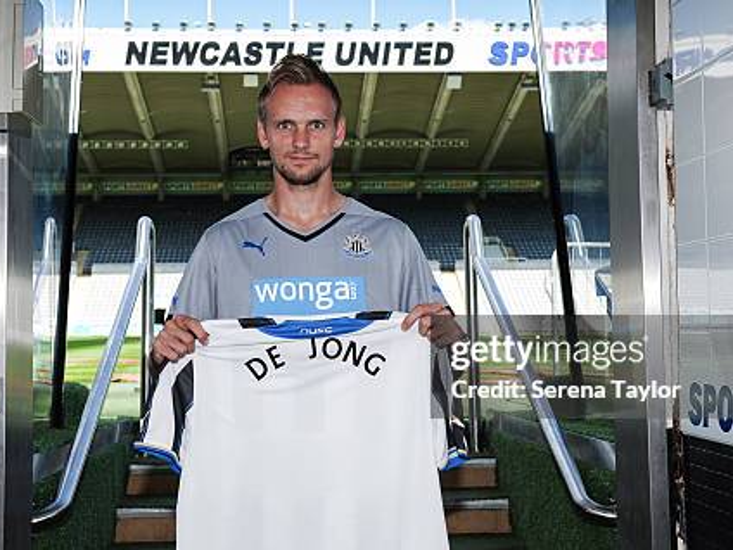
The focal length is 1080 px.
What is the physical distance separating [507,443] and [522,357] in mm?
587

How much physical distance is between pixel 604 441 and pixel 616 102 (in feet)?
3.53

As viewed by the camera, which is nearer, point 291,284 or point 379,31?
point 291,284

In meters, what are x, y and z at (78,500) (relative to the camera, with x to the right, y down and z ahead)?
(-0.94, 0.74, 3.52)

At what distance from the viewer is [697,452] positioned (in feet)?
9.33

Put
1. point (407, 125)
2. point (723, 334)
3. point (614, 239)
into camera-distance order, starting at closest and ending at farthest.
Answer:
1. point (723, 334)
2. point (614, 239)
3. point (407, 125)

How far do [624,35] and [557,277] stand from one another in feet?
5.33

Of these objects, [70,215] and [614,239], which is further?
[70,215]

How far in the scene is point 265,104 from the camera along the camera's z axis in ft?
10.9

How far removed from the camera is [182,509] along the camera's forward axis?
9.35ft

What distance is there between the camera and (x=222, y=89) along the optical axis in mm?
3617

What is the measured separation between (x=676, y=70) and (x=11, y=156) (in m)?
1.82

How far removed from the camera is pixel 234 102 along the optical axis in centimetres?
367

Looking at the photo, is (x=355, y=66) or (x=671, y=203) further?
(x=355, y=66)

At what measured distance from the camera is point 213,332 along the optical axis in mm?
2901

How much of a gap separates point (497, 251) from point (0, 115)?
2328 millimetres

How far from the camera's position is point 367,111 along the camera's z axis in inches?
161

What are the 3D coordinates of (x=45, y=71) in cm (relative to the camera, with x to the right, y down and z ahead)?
(-106, -67, 355)

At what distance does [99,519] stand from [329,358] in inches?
51.2

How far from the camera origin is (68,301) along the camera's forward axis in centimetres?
384

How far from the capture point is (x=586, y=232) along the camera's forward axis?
417 centimetres

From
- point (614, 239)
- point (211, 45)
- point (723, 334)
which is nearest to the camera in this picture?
point (723, 334)

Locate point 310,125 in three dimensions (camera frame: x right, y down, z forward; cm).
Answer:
(-17, -46, 332)
